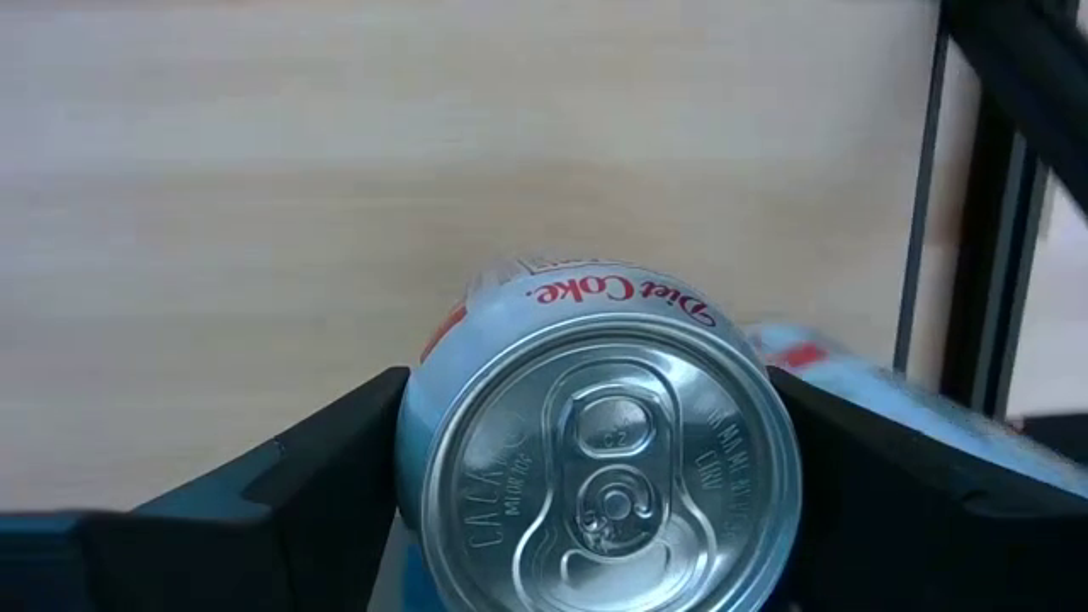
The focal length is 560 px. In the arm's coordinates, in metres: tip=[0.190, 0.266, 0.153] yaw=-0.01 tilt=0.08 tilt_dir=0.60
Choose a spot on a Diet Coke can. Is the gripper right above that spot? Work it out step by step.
Diet Coke can: at (599, 451)
Going straight down, the gripper lands at: (591, 400)
Gap right in the picture ~ -0.004 m
Gap up in the picture ~ 0.006 m (measured in the arm's xy plane; from this camera angle, the point appears below the landing spot)
Picture right, in the arm's axes = (cos(yaw), sin(yaw)) = (cos(-0.01), sin(-0.01)) = (1.000, -0.010)
Picture up, in the arm's axes = (-sin(yaw), cos(yaw)) = (0.010, 1.000)
Move = gap right * picture right + gap up * picture up = -0.004 * (1.000, -0.010) + 0.006 * (0.010, 1.000) = (-0.004, 0.006) m
Goal = tip + move = (0.190, 0.266) + (-0.004, 0.006) = (0.186, 0.272) m
Length of the move = sqrt((-0.004)**2 + 0.006**2) = 0.007 m
Lined up (within 0.02 m)? 0.007 < 0.02, so yes
